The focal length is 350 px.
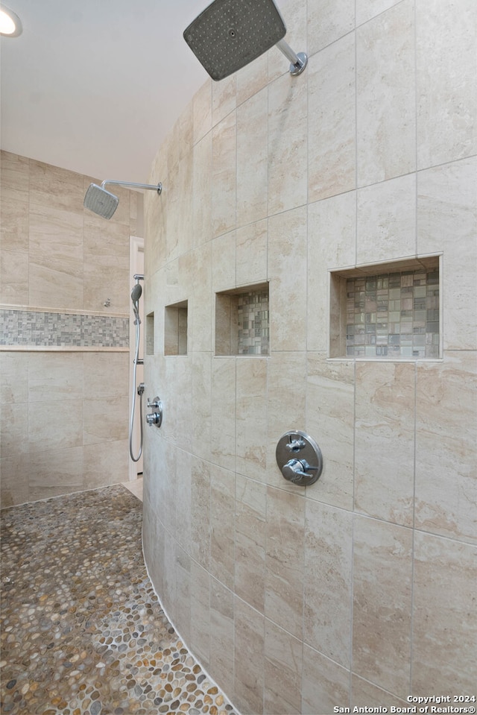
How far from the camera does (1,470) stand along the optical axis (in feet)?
8.61

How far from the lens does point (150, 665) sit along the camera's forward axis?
4.42 feet

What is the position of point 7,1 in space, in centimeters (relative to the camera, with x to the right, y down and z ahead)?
(-94, -146, 144)

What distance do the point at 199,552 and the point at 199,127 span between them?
163 cm

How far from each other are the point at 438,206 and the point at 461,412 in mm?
423

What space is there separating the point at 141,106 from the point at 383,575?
8.26 ft

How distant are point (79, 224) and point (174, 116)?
1210 millimetres

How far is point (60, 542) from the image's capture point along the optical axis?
2.18 metres

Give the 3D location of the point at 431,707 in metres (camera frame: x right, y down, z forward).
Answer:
(0.41, 0.75, 0.75)

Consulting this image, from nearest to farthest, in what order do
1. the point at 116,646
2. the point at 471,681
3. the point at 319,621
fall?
the point at 471,681 → the point at 319,621 → the point at 116,646

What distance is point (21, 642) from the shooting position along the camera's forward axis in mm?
1459

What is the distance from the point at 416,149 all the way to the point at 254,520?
1.07 metres

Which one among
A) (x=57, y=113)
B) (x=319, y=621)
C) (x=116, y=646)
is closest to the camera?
(x=319, y=621)

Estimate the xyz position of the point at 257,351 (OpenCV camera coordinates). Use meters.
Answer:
(0.07, -0.02, 1.23)

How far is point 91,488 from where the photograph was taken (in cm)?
300

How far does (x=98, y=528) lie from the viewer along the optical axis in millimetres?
2361

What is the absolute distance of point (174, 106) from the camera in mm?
2080

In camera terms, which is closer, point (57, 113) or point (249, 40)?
point (249, 40)

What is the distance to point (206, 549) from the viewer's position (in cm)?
130

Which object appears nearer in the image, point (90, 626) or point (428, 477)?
point (428, 477)

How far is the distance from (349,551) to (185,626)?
98cm

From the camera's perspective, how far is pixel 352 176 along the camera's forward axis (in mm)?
846

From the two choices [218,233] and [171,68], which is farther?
[171,68]
